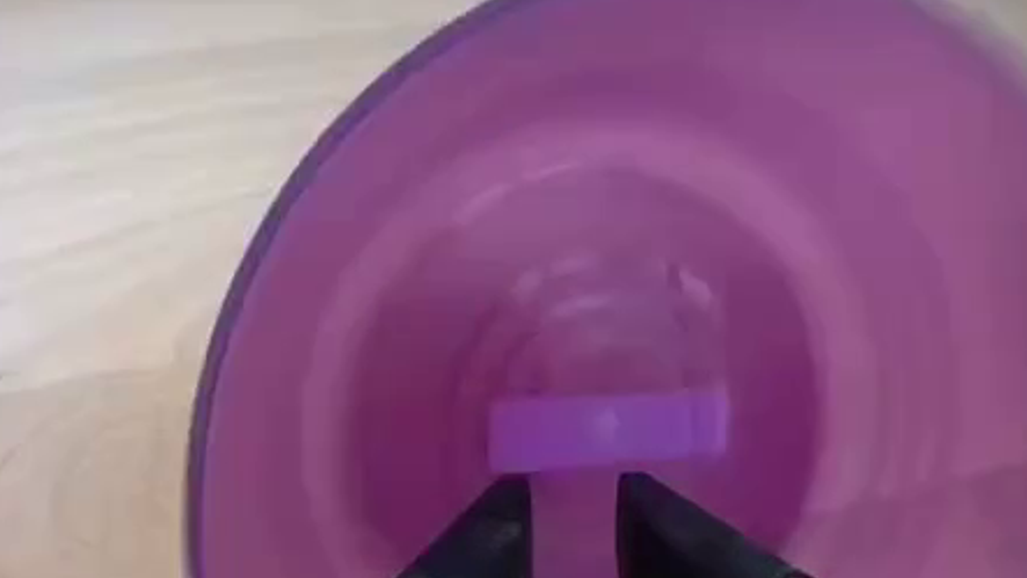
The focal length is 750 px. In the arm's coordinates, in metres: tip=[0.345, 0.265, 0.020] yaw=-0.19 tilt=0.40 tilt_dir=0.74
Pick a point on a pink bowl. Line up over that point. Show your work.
Pink bowl: pixel (692, 235)
Spot straight below the gripper: (548, 498)
Error right in the picture ≈ 0.024 m
Error up in the picture ≈ 0.044 m
Picture right, in the arm's axes = (cos(yaw), sin(yaw)) = (cos(-0.19), sin(-0.19)) = (0.982, -0.189)
Picture up, in the arm's axes = (-sin(yaw), cos(yaw)) = (0.189, 0.982)
Move = error right · picture right + error up · picture up = 0.024 · (0.982, -0.189) + 0.044 · (0.189, 0.982) = (0.032, 0.039) m
Goal = tip + move = (0.345, 0.265) + (0.032, 0.039) = (0.377, 0.304) m
Distance to move = √(0.032² + 0.039²) = 0.050 m
Lined up already (within 0.02 m)? 0.050 ≥ 0.02, so no
